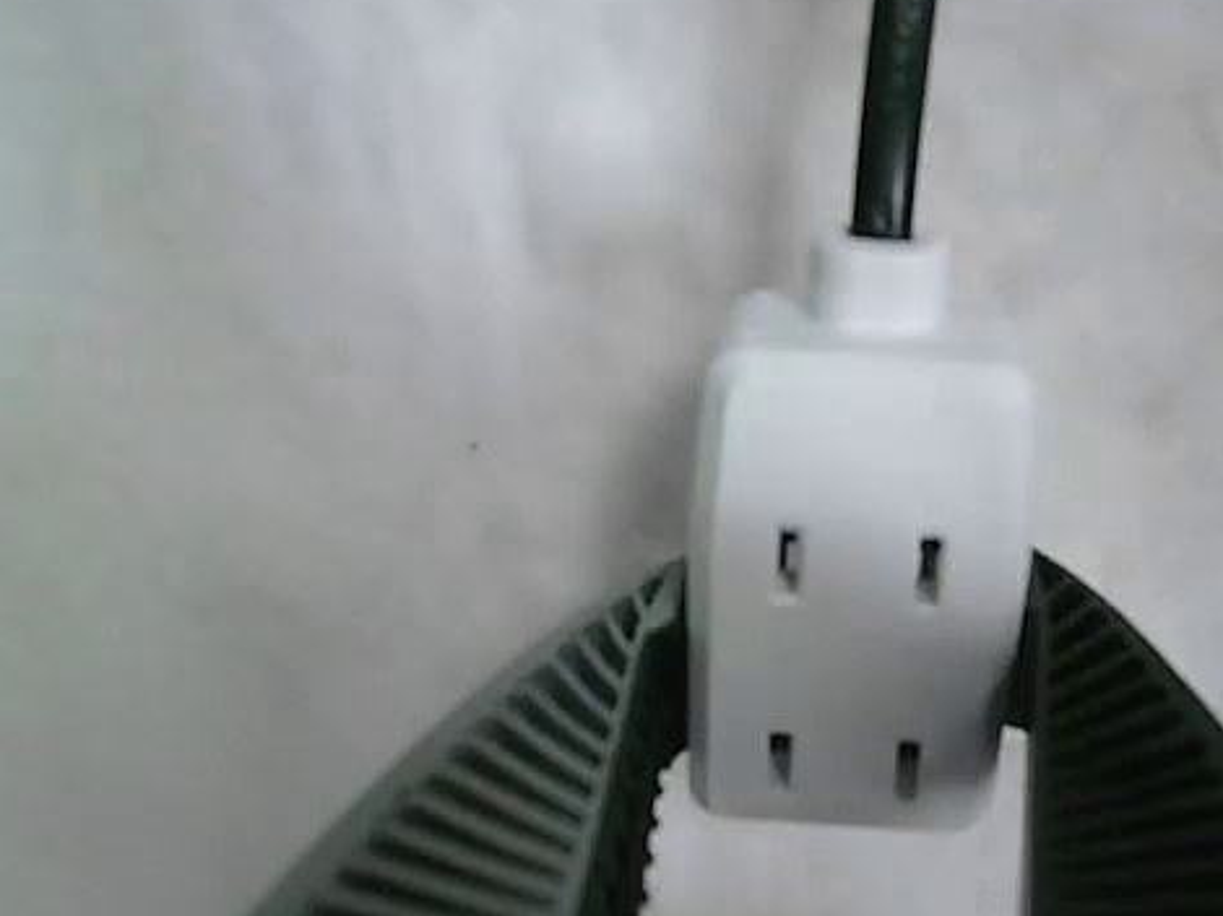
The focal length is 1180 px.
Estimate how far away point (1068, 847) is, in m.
0.085
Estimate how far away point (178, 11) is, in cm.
11.4
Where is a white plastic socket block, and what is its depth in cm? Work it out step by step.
Pixel: (857, 539)
Edges: (841, 819), (880, 243)
Size in pixels = sqrt((880 - 841)^2 + (819 - 243)^2) = 577 px
True size ≈ 5.1 cm
Depth = focal length * true size / size in pixels = 1180 * 5.1 / 577 = 10.4 cm
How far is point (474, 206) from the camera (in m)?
0.116
